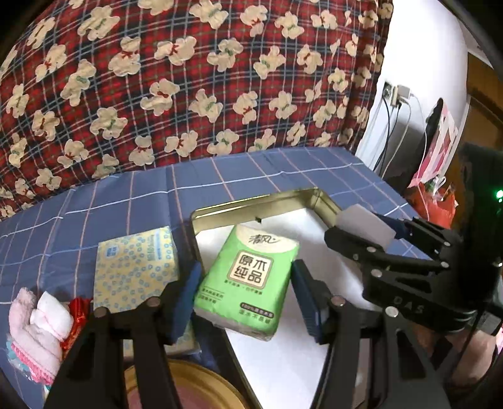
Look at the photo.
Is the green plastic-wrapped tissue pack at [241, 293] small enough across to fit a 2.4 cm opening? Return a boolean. false
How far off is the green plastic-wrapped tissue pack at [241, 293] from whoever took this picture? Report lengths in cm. 9.6 cm
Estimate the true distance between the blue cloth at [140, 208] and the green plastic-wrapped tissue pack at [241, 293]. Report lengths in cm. 26.4 cm
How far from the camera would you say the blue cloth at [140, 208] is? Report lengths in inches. 11.3 in
